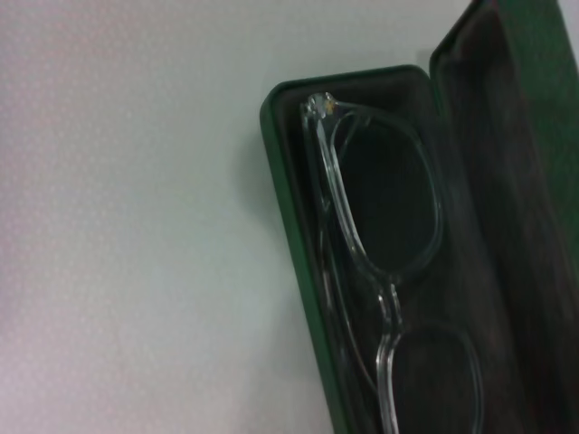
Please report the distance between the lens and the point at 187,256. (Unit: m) 0.19 m
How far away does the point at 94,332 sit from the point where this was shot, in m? 0.17 m
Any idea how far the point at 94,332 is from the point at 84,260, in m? 0.02 m
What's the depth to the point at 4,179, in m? 0.17 m
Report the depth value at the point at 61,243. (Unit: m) 0.17 m
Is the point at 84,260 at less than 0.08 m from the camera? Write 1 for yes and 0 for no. 0
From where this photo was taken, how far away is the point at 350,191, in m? 0.19 m
